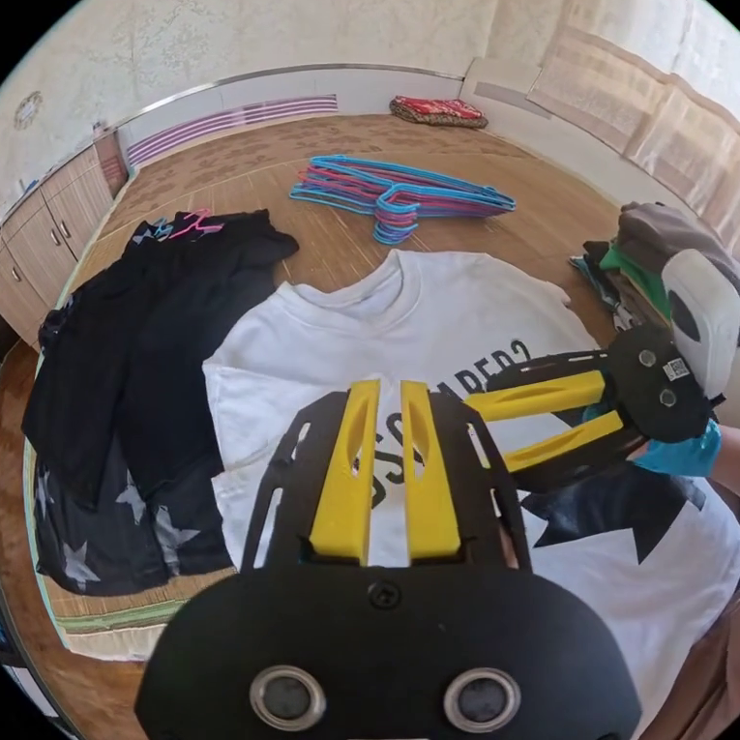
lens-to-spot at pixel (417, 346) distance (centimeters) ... 34.9
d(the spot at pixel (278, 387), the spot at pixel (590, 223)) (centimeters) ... 110.4
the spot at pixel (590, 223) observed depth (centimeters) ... 68.9
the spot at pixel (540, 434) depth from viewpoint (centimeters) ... 27.9
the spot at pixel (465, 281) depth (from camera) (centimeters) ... 42.4
